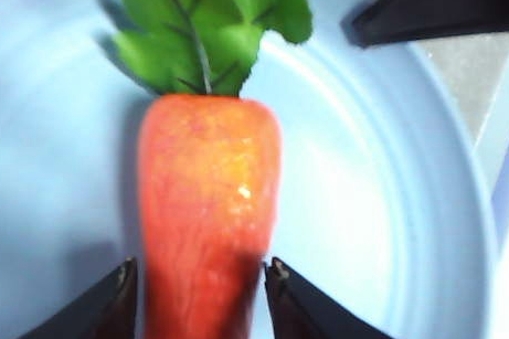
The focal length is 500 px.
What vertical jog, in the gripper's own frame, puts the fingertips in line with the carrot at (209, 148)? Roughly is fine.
Move the gripper 0.03 metres up.

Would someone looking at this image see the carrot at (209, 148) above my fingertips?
Yep.

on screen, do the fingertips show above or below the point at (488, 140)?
In the image, the fingertips are below the point at (488, 140).

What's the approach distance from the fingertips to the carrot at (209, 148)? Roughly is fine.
Around 0.02 metres forward.

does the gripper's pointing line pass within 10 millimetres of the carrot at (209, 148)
nope

